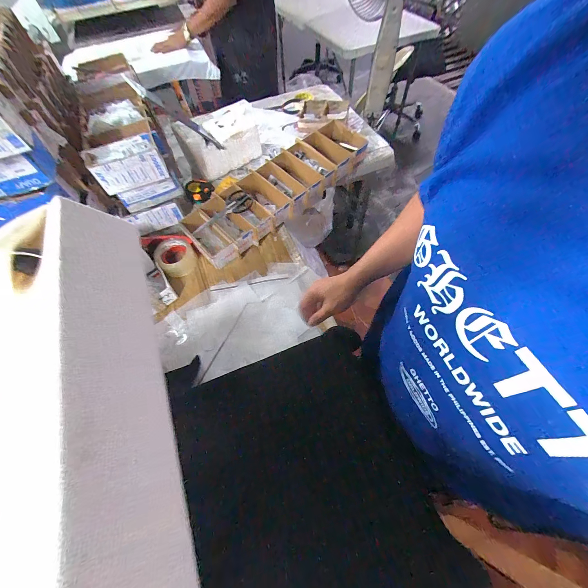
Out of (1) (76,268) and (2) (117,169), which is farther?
(2) (117,169)

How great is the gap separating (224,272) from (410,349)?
0.558 m

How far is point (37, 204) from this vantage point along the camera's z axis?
22.06 inches

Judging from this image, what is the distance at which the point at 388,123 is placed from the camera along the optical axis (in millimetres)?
2178

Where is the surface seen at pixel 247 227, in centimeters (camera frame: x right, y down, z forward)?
(-14.3, -20.3, 80.6)

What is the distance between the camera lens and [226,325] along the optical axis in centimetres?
65.8

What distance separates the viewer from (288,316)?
2.222 feet

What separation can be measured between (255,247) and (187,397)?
1.503 feet

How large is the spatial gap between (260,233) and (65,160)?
18.96 inches

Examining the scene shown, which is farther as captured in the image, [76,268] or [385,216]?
[385,216]

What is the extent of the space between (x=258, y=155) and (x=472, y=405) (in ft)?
3.240

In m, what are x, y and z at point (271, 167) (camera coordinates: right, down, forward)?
(-0.071, -0.392, 0.817)

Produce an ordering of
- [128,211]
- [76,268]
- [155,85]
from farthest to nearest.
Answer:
[155,85]
[128,211]
[76,268]

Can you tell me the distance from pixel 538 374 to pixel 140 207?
87.0 centimetres

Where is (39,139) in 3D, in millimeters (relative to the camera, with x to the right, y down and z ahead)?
(-529, -321, 548)

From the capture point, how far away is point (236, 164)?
95.1cm

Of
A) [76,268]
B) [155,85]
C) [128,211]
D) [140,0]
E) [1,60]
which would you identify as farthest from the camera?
[140,0]

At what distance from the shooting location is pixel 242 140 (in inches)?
34.76

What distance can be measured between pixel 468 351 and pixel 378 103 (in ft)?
4.021

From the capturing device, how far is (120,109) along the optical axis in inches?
27.14

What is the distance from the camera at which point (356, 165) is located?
0.914 meters

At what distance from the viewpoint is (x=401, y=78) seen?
209.2cm

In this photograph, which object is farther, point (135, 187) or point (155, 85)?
point (155, 85)
